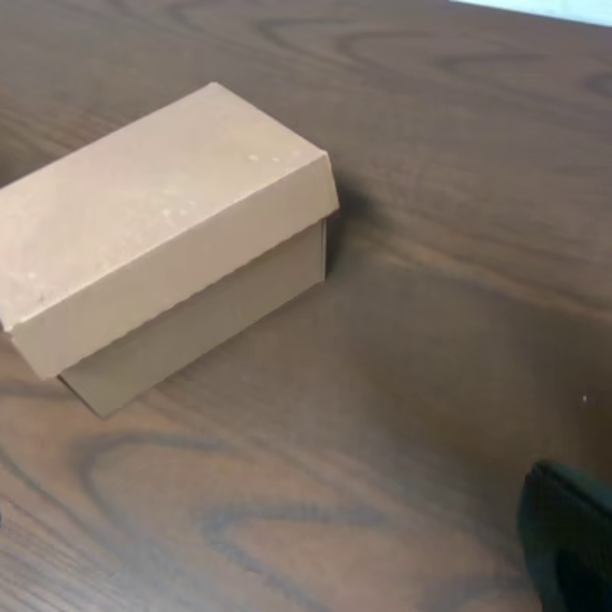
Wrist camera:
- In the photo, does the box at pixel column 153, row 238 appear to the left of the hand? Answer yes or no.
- Yes.
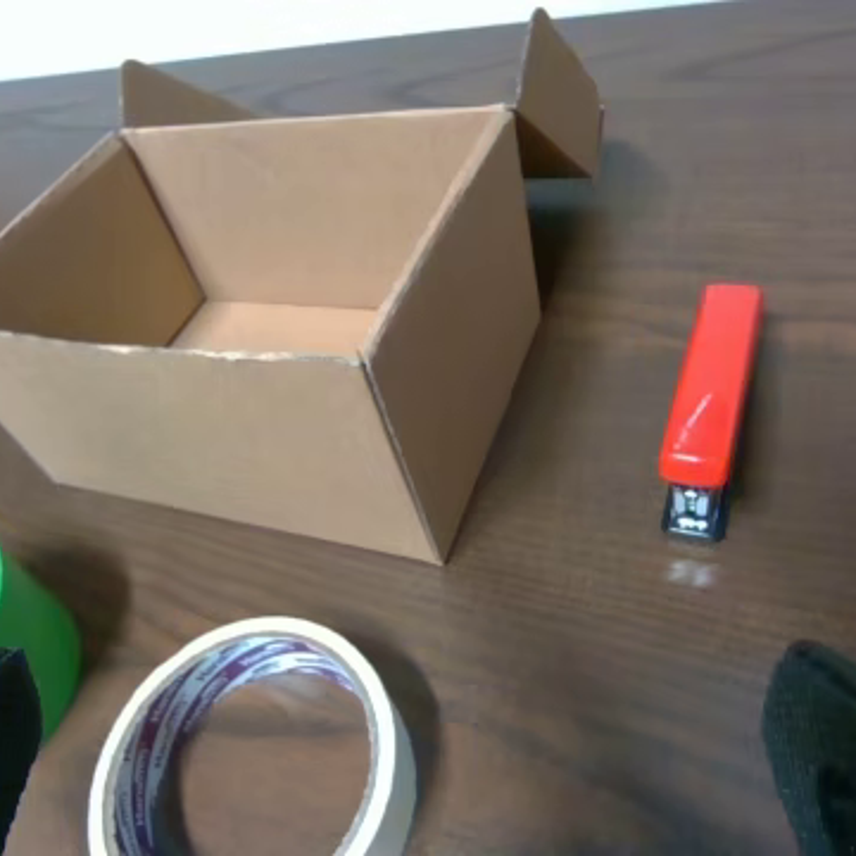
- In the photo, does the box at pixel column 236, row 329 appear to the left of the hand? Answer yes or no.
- Yes.
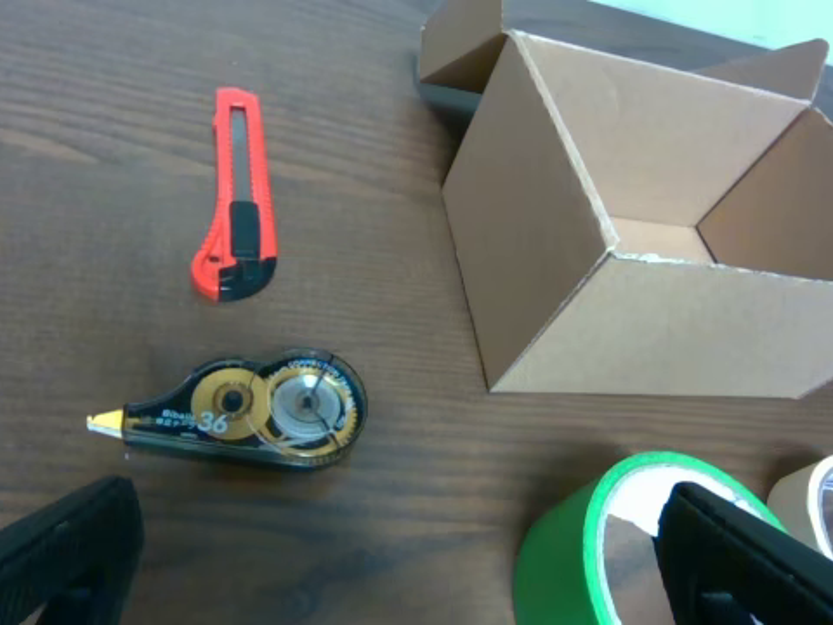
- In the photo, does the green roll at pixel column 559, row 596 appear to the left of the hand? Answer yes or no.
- No.
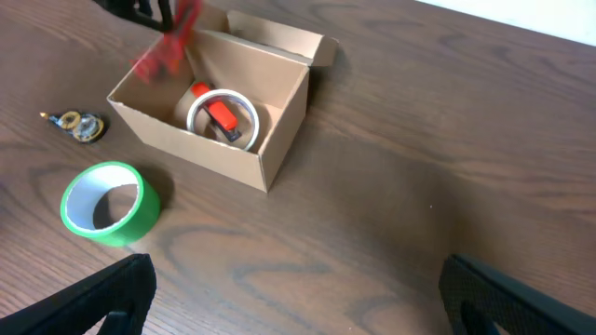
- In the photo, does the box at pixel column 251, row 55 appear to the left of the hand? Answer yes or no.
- Yes.
